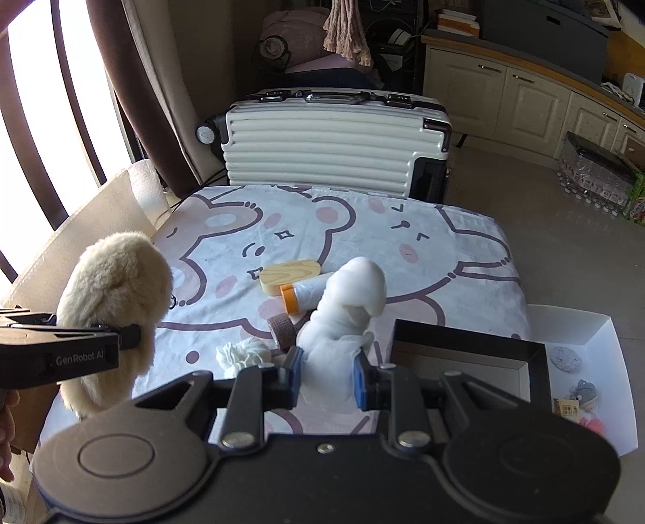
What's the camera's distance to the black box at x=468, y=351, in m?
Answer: 0.340
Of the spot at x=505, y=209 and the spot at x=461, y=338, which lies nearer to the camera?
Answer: spot at x=461, y=338
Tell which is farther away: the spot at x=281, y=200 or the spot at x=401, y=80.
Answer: spot at x=401, y=80
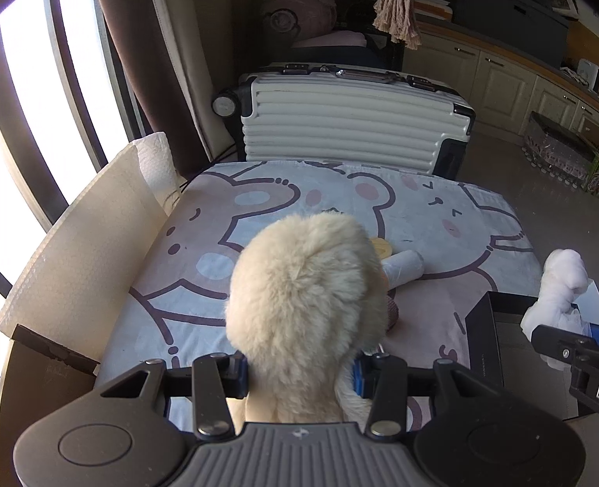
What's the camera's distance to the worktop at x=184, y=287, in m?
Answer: 0.412
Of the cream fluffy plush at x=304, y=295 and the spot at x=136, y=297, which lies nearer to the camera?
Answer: cream fluffy plush at x=304, y=295
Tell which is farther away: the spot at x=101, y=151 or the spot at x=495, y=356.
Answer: spot at x=101, y=151
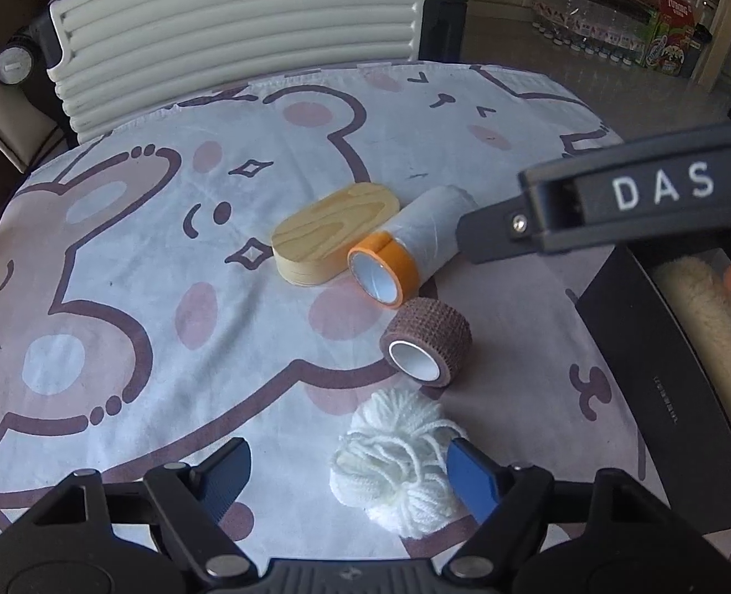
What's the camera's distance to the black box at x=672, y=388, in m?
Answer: 0.179
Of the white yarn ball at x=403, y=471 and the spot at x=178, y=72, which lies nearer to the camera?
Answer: white yarn ball at x=403, y=471
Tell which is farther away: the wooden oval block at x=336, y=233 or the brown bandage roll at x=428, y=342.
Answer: wooden oval block
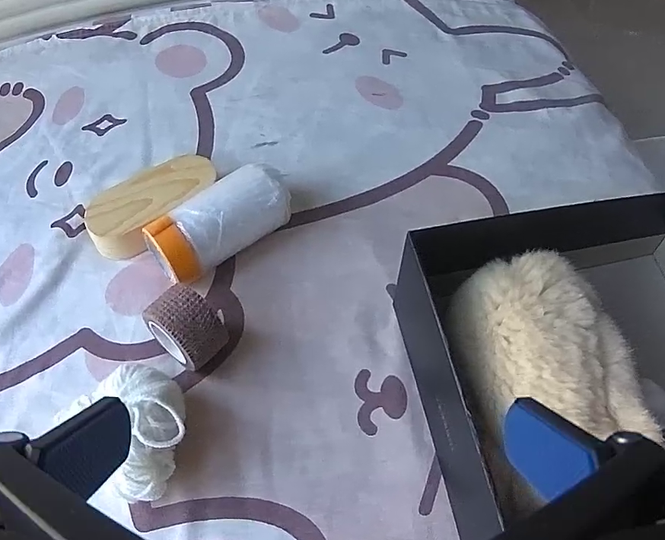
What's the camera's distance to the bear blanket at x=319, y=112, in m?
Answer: 0.427
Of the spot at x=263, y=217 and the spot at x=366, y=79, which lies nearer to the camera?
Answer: spot at x=263, y=217
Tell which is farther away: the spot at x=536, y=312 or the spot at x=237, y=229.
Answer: spot at x=237, y=229
